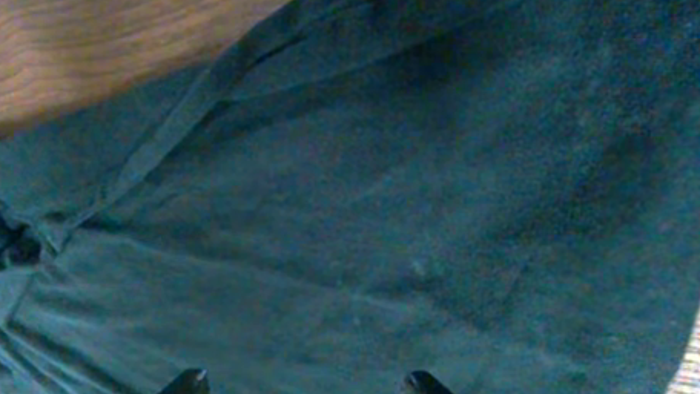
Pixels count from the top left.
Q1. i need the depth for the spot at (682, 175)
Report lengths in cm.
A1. 12.4 centimeters

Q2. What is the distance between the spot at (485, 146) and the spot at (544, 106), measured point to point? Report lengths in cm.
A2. 1.8 centimeters

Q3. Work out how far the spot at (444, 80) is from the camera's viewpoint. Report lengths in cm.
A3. 14.6 centimeters

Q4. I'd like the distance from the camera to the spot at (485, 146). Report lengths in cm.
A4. 14.5 centimeters

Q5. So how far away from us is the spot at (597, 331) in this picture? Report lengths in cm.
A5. 14.3 centimeters

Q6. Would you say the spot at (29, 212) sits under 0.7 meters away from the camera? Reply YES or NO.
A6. YES

